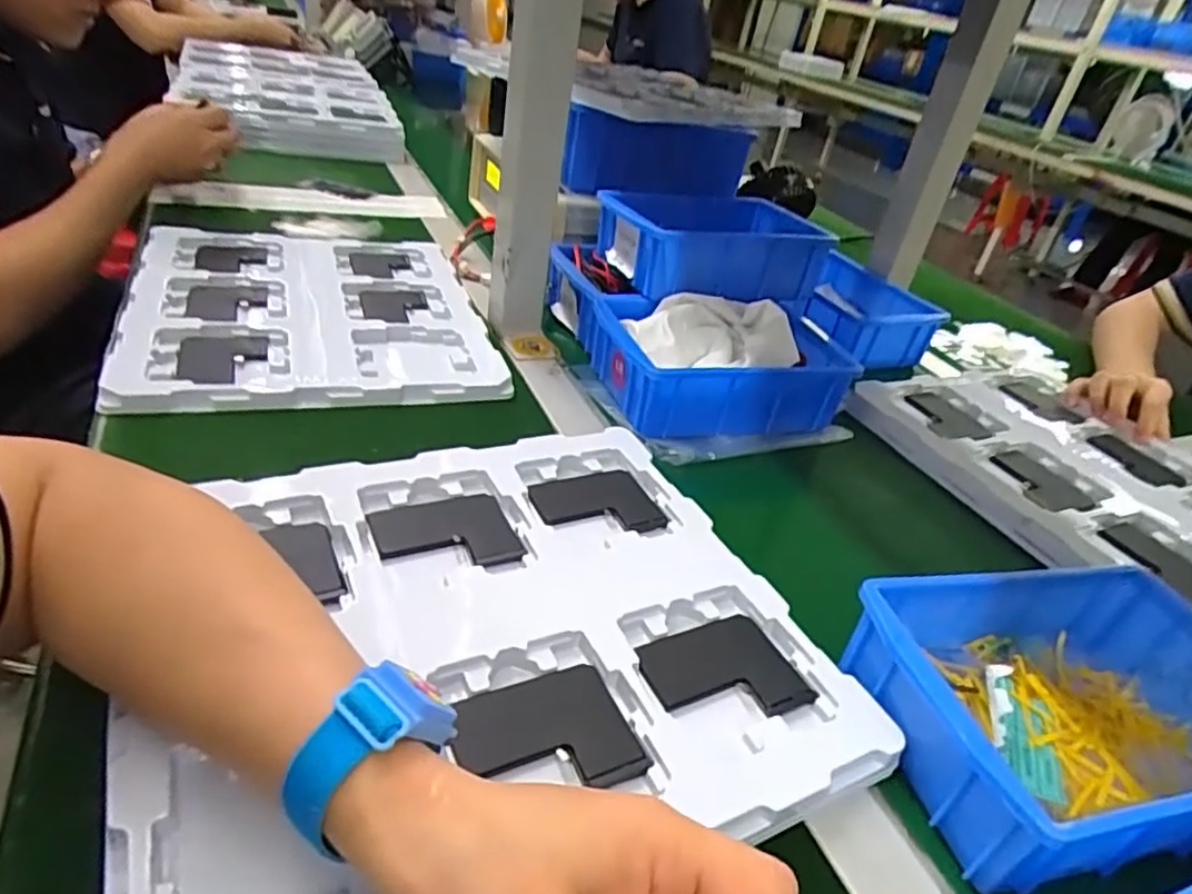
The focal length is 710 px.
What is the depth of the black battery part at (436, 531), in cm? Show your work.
Endpoints: (376, 546), (511, 526)
Physical span ≈ 7.9 cm
Span in pixels = √((511 − 376)² + (546 − 526)²) = 136 px
Distance from the camera = focal length × physical span ÷ span in pixels = 710 × 7.9 ÷ 136 = 41.2 cm
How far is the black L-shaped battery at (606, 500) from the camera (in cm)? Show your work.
Endpoints: (527, 496), (660, 508)
Physical span ≈ 8.7 cm
Span in pixels = √((660 − 527)² + (508 − 496)²) = 134 px
Distance from the camera = focal length × physical span ÷ span in pixels = 710 × 8.7 ÷ 134 = 46.1 cm
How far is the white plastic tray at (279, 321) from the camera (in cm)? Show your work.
Endpoints: (99, 378), (508, 367)
Physical span ≈ 36.5 cm
Span in pixels = √((508 − 99)² + (378 − 367)²) = 409 px
Distance from the camera = focal length × physical span ÷ span in pixels = 710 × 36.5 ÷ 409 = 63.4 cm
